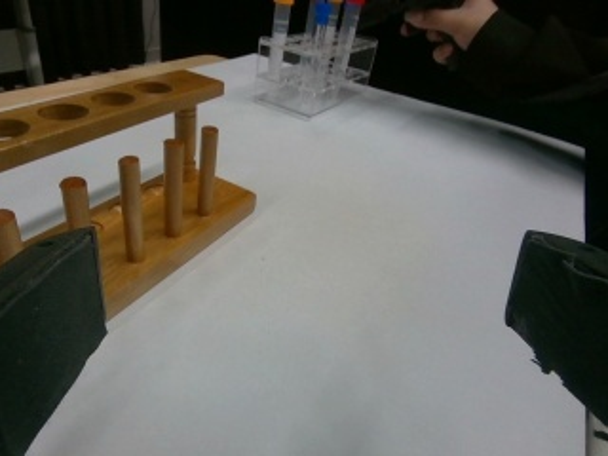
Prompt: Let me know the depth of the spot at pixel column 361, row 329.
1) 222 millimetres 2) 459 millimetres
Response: 1)

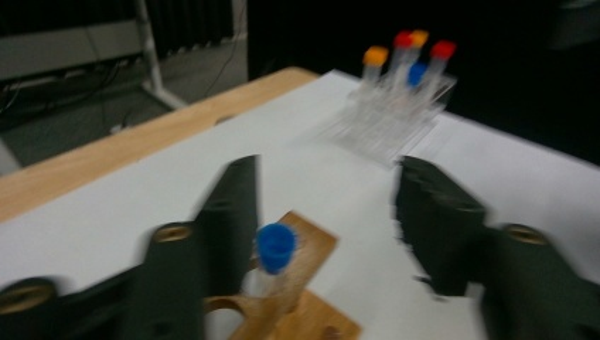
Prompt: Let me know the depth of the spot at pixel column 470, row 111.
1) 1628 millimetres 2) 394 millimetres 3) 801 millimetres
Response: 3)

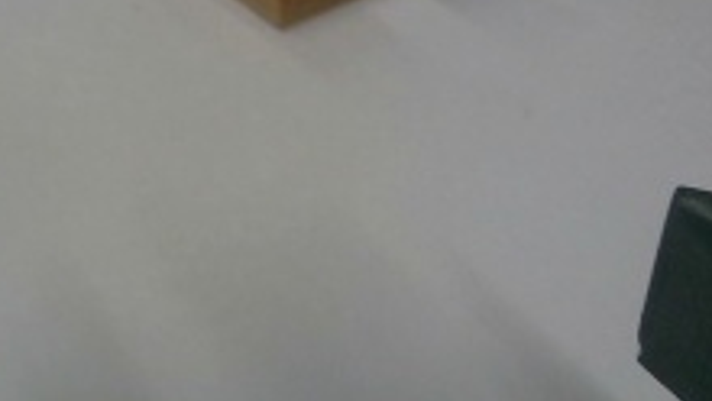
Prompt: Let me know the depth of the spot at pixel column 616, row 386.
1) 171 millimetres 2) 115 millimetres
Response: 1)

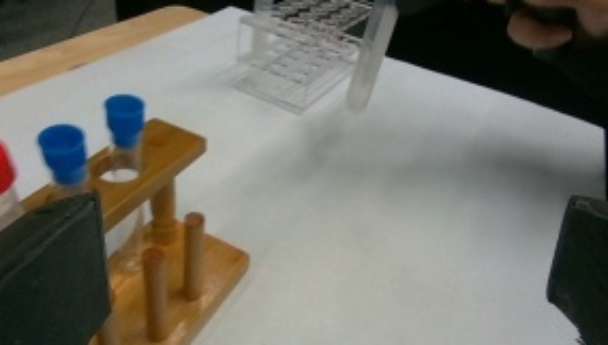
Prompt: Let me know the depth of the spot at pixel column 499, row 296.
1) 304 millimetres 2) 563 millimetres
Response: 1)

